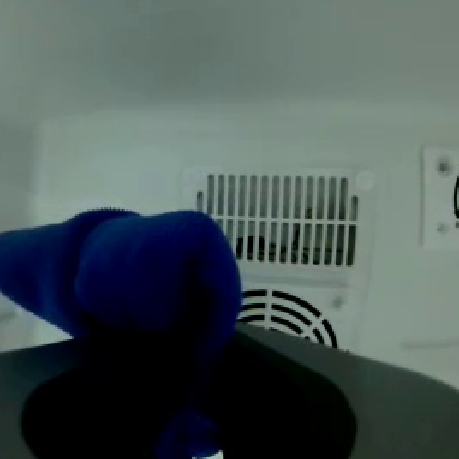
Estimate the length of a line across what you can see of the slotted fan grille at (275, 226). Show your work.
Real size ≈ 4.7 cm
Opposite edges: (275, 264), (277, 175)
Size in pixels = √((277 − 275)² + (264 − 175)²) = 89 px
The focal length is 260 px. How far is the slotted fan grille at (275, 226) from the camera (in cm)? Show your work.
Depth = focal length × real size ÷ size in pixels = 260 × 4.7 ÷ 89 = 13.7 cm
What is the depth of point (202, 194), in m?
0.144
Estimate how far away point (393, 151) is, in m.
0.114
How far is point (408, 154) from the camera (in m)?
0.112
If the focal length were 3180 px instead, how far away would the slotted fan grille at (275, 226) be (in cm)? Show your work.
Depth = focal length × real size ÷ size in pixels = 3180 × 4.7 ÷ 89 = 167.9 cm
